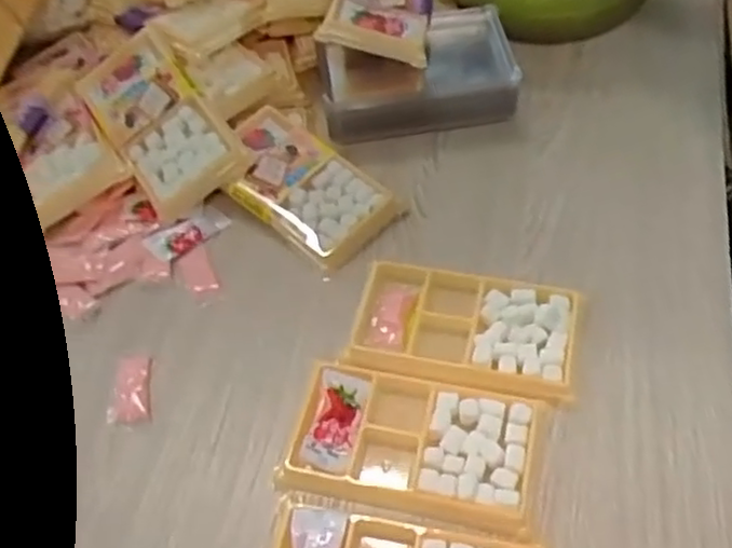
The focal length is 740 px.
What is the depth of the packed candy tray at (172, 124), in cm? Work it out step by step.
Edge pixels: (107, 57), (210, 194)
Actual span ≈ 12.1 cm
Span in pixels = √((210 - 107)² + (194 - 57)²) = 171 px
Depth = focal length × actual span / span in pixels = 740 × 12.1 / 171 = 52.4 cm
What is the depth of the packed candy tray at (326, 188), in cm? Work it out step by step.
Edge pixels: (235, 129), (376, 235)
Actual span ≈ 12.1 cm
Span in pixels = √((376 - 235)² + (235 - 129)²) = 176 px
Depth = focal length × actual span / span in pixels = 740 × 12.1 / 176 = 50.9 cm
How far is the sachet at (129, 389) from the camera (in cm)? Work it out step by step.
Edge pixels: (129, 356), (128, 424)
Actual span ≈ 4.0 cm
Span in pixels = √((129 - 128)² + (424 - 356)²) = 68 px
Depth = focal length × actual span / span in pixels = 740 × 4.0 / 68 = 43.5 cm
